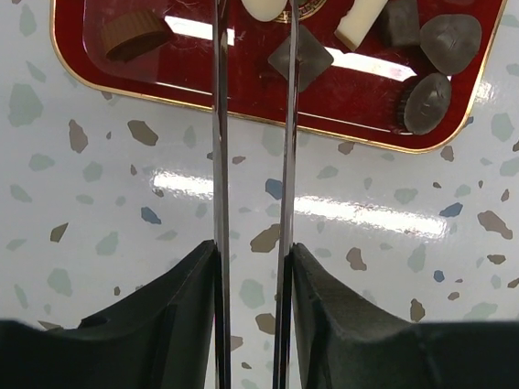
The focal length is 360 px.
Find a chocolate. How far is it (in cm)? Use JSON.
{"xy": [451, 37], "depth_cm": 19.2}
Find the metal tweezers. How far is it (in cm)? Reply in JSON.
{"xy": [219, 7], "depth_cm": 20.7}
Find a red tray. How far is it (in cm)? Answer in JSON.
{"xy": [350, 103], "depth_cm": 22.0}
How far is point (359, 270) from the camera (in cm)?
25.1
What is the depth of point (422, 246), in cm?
24.7
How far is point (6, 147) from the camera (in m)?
0.229
